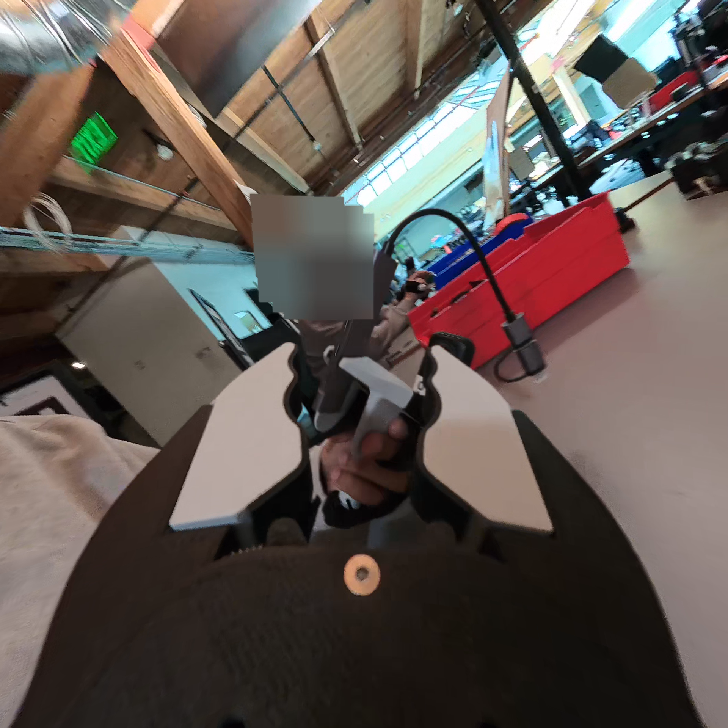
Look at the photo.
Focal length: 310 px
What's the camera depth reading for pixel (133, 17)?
Around 1.71 meters.

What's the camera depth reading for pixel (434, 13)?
Around 4.14 meters.

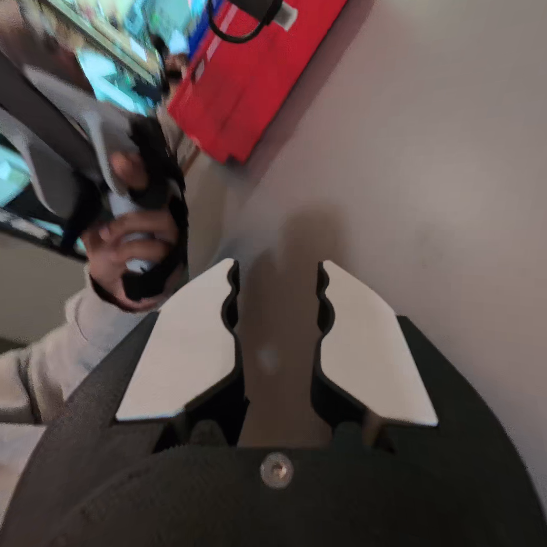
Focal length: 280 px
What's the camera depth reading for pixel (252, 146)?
Around 0.39 meters.

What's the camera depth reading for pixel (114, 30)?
Around 4.77 meters.

